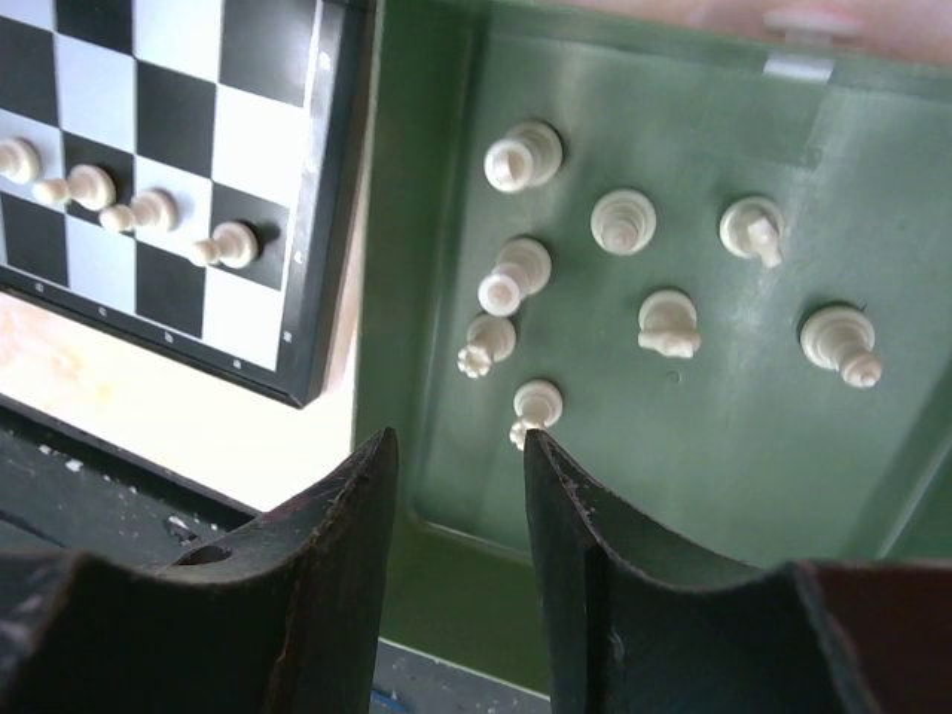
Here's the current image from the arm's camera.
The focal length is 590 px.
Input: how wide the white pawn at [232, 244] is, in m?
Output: 0.020
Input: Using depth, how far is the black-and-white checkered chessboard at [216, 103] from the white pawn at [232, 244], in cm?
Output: 4.6
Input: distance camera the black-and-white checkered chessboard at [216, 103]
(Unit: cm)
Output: 19.0
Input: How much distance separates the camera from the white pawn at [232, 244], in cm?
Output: 20.0
